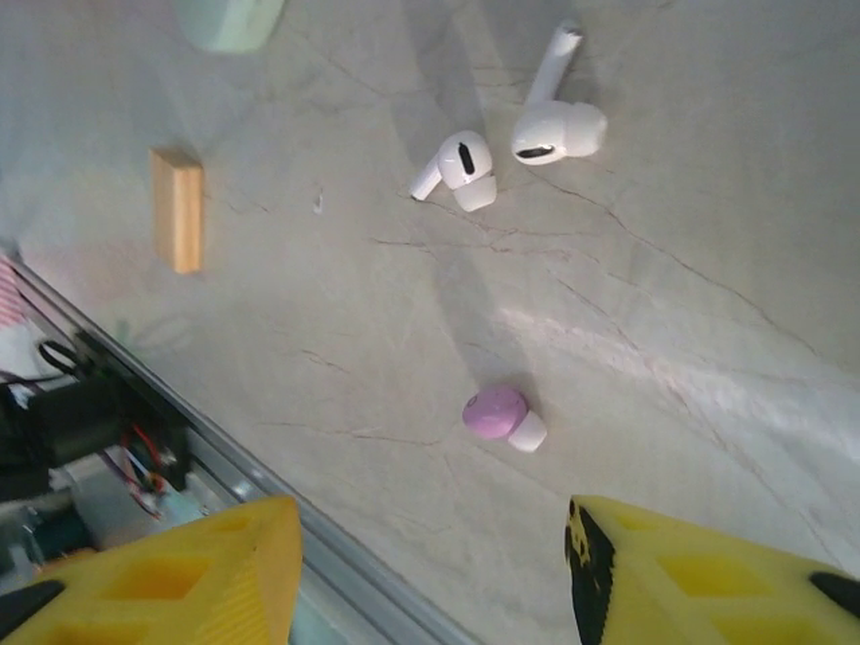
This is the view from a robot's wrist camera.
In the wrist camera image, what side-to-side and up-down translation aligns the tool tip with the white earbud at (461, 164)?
About 9mm to the right and 48mm up.
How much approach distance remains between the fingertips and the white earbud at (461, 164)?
82mm forward.
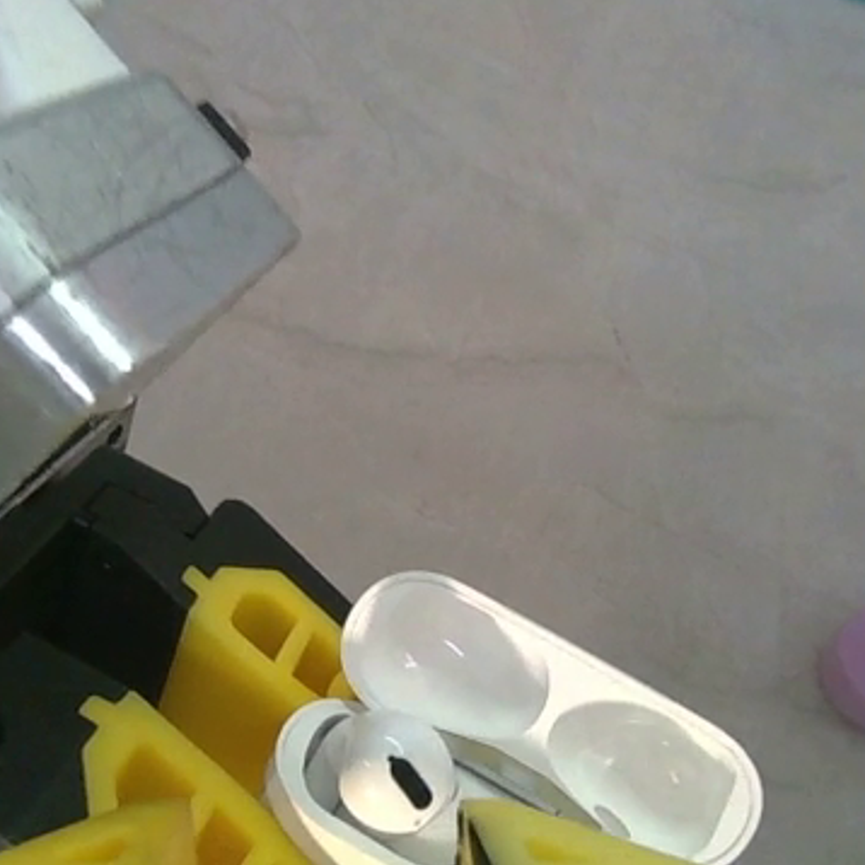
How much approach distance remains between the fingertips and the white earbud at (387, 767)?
28mm forward.
